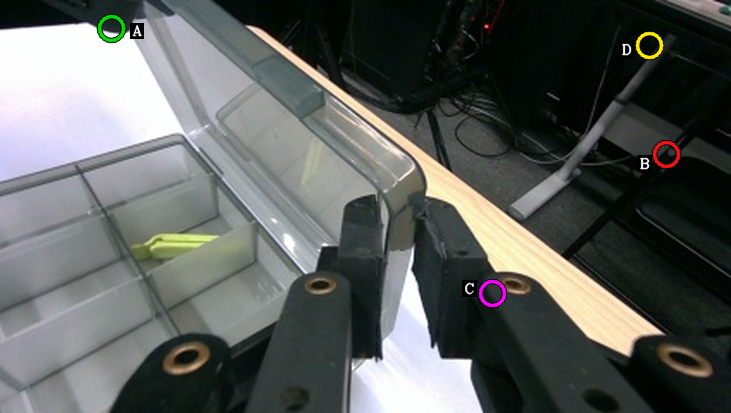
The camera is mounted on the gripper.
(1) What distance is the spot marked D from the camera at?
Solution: About 53.0 inches
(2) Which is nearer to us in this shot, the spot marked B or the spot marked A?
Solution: The spot marked A
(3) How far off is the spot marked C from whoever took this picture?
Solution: About 2.6 inches
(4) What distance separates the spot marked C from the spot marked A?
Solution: About 8.7 inches
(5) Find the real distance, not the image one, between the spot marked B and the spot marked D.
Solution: About 30.7 inches
